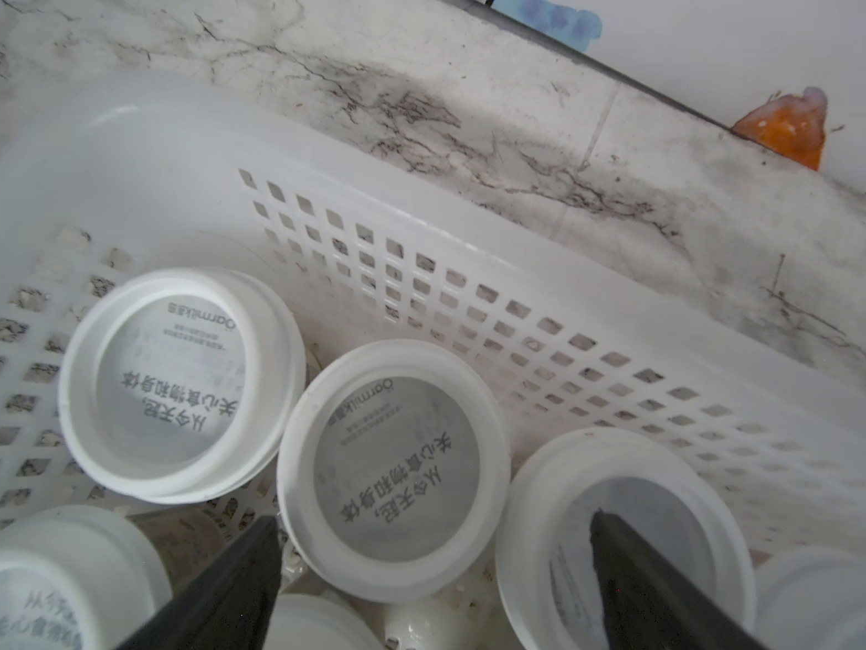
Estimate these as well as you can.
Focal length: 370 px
Q: gripper axis vs the lid at <408, 413>: inside 3 centimeters?
A: Yes
Q: Where is the white basket at <157, 176> vertically relative to where my hand is pointing, in the wrist camera image? Use cm.
A: up: 7.7
Q: How far to the left or right of where the gripper is pointing is the white basket at <157, 176>? Use cm.
A: left: 8.1
Q: Robot self-check: advance 2.2 centimeters in gripper direction; still short of the white basket at <157, 176>?
A: Yes
Q: How far to go forward till I'm level with the lid at <408, 413>? Use cm. Number only.
A: 2.6
